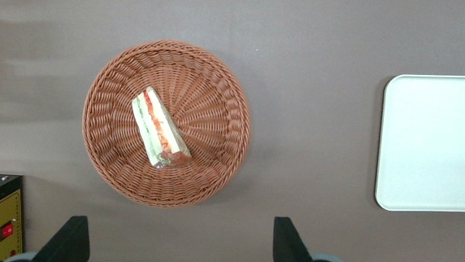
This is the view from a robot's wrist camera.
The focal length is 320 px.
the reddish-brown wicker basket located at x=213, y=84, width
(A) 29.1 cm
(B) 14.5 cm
A
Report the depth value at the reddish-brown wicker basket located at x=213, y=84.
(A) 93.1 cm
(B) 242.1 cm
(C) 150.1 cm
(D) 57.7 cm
D
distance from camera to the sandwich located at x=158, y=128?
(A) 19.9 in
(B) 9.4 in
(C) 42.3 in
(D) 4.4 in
A
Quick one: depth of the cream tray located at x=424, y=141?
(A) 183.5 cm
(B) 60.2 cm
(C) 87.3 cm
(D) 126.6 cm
B
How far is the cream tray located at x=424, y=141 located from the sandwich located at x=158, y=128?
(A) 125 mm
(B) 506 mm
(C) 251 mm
B
